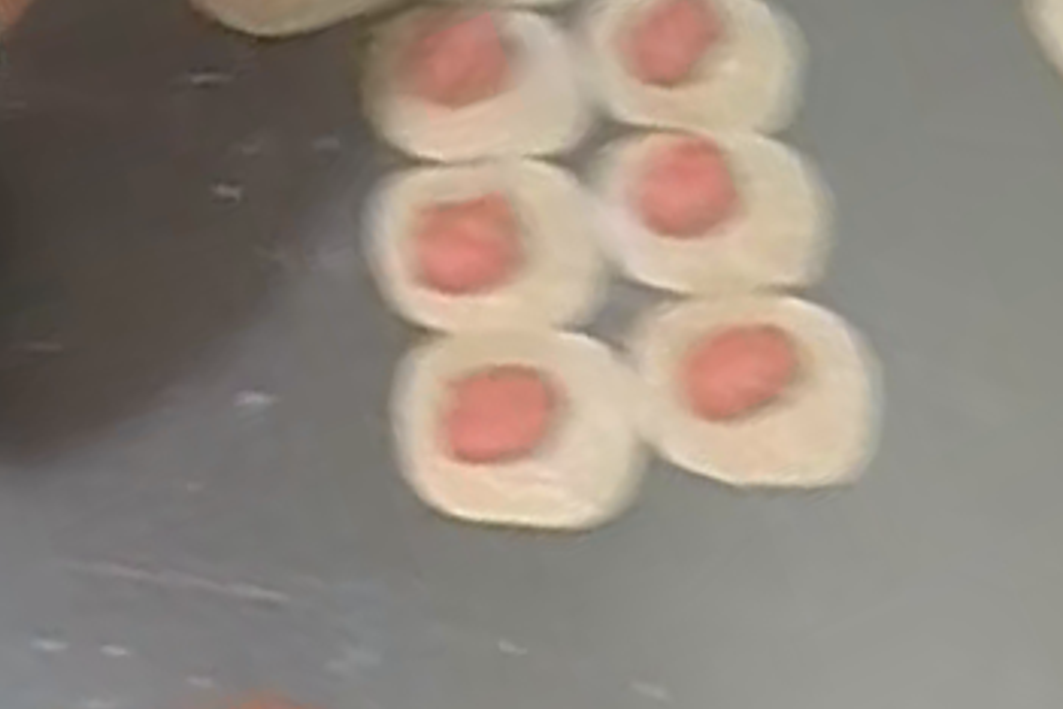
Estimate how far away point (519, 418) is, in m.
0.638
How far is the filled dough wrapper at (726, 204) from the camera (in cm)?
69.6
